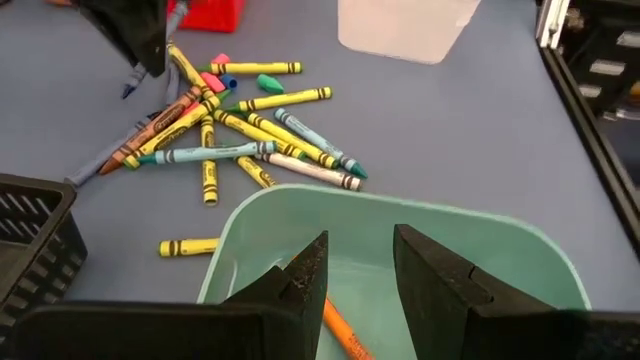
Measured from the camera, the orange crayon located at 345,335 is 6 in away.
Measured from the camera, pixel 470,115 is 11 in away.
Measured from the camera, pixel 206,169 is 9 in away.
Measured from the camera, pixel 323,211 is 6 in away.
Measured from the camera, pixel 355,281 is 7 in away.
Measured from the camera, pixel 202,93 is 10 in away.
